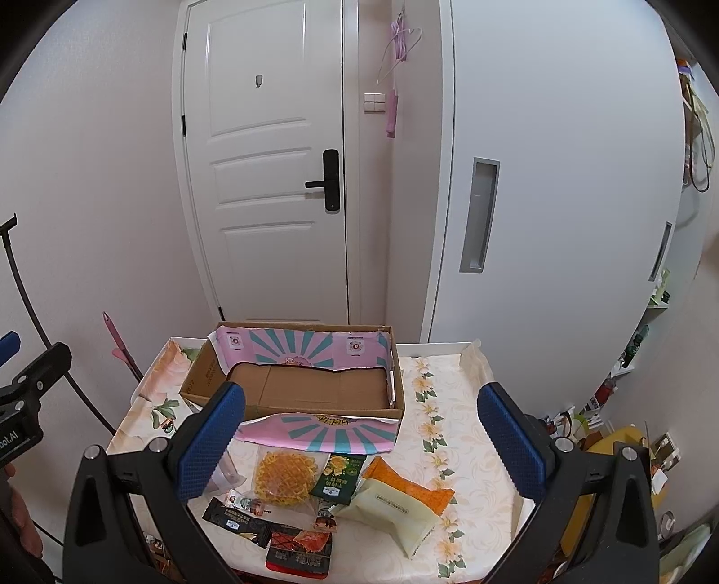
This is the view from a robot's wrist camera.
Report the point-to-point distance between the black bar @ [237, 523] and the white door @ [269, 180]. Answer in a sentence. The estimated distance from the white door @ [269, 180] to the black bar @ [237, 523] is 119.0 cm.
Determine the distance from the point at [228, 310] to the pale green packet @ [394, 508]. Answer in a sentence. From the point at [228, 310] to the pale green packet @ [394, 508] it is 145.5 cm.
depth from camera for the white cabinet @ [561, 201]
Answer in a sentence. From the viewpoint of this photo, the white cabinet @ [561, 201] is 37.1 cm away.
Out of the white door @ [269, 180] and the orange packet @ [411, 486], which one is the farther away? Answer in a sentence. Looking at the white door @ [269, 180] and the orange packet @ [411, 486], the one further back is the white door.
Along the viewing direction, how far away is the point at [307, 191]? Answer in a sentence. The z-distance from the camera to the point at [307, 191] is 110.0 cm.
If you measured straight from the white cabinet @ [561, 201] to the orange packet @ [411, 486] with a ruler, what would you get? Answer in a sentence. A string stretched from the white cabinet @ [561, 201] to the orange packet @ [411, 486] would measure 51.2 cm.
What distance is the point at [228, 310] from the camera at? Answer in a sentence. The range from the camera to the point at [228, 310] is 145.4 cm.
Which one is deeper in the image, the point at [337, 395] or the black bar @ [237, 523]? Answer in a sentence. Depth comparison of the black bar @ [237, 523] and the point at [337, 395]: the farther is the point at [337, 395].
